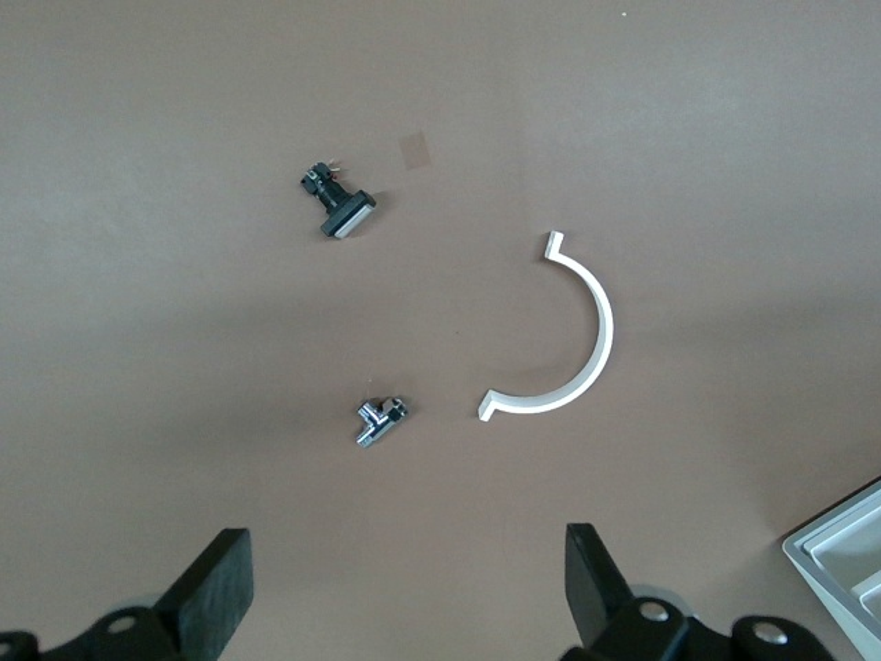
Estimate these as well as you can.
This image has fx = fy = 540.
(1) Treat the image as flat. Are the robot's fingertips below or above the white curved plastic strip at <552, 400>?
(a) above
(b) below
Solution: (b)
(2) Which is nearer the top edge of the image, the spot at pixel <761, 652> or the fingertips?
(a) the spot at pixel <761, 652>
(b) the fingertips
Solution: (b)
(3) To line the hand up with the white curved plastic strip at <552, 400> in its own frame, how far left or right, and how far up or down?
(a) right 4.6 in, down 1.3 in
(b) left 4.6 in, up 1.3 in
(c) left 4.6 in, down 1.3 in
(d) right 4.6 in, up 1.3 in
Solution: (a)
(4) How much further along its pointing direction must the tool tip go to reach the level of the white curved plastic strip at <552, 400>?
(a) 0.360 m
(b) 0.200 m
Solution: (a)
